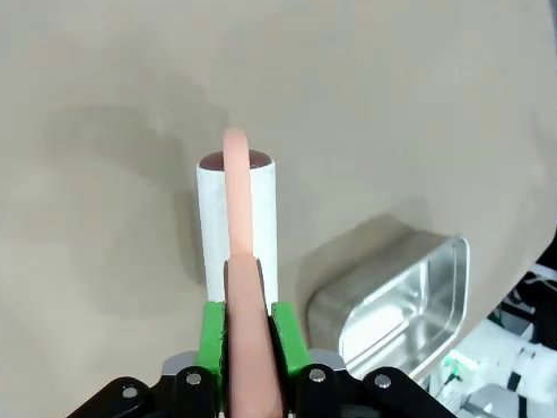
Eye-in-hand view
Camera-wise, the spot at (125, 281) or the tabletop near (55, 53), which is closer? The tabletop near (55, 53).
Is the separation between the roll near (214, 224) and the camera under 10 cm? No.
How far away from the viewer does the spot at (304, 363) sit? 11.3 cm.
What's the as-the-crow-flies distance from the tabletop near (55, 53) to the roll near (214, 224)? 13.8 cm.
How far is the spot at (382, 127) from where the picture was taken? 36.3 cm.
